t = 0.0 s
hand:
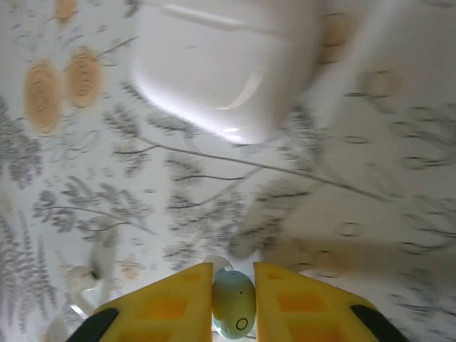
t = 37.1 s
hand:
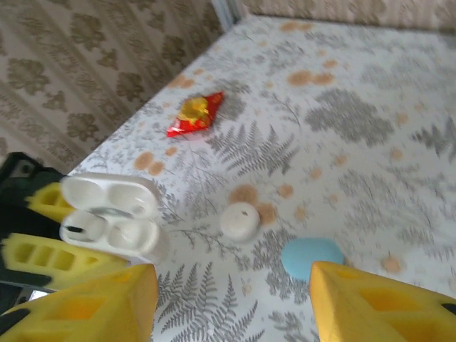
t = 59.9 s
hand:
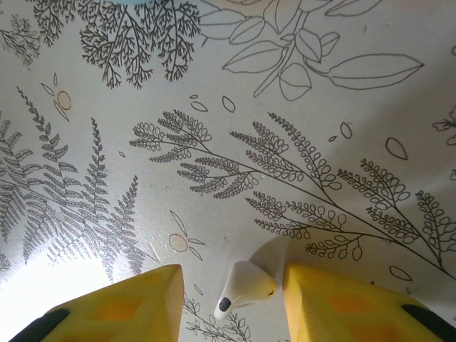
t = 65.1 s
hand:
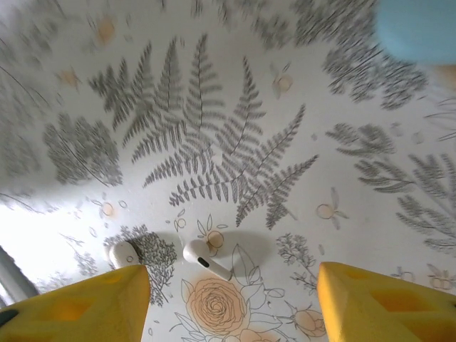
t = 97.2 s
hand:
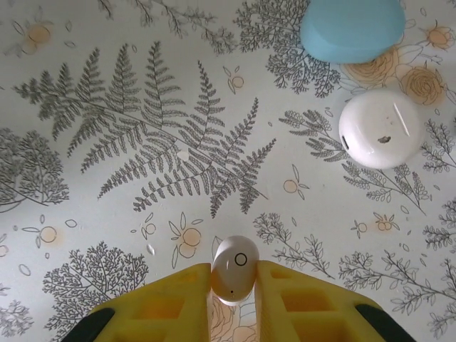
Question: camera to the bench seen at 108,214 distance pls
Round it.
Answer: The bench seen at 108,214 sits about 16 cm away.

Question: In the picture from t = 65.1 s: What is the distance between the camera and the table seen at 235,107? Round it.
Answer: Somewhere near 16 cm.

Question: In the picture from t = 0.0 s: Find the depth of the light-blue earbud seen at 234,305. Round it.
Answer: Close to 9 cm.

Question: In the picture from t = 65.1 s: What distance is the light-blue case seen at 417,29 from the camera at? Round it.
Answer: That's 11 cm.

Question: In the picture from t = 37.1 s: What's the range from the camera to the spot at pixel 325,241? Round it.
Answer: Roughly 28 cm.

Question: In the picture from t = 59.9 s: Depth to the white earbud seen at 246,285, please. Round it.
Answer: The white earbud seen at 246,285 sits about 9 cm away.

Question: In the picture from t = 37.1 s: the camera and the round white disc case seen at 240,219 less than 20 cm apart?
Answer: No

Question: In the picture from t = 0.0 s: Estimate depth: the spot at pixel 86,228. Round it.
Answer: The camera is 15 cm from the spot at pixel 86,228.

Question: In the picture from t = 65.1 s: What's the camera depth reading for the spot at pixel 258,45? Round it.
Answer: The camera is 16 cm from the spot at pixel 258,45.

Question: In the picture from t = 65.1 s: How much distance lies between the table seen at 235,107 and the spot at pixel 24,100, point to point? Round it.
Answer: About 17 cm apart.

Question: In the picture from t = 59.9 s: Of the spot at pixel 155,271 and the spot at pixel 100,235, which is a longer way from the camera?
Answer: I think the spot at pixel 100,235.

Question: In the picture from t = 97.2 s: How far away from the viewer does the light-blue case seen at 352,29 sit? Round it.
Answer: About 16 cm from the camera.

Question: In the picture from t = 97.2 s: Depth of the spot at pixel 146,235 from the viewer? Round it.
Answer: Roughly 16 cm.

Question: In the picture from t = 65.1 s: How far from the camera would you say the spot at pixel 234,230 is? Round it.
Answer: Roughly 17 cm.

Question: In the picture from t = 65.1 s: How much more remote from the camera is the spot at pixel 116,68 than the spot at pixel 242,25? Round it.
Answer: About 3 cm.

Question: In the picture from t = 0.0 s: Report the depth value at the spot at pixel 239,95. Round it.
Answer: Around 7 cm.

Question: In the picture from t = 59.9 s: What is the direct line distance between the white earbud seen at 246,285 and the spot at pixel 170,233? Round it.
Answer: Looks like 4 cm.

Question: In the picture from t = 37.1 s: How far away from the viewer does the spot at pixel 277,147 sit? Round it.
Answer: It's about 40 cm away.

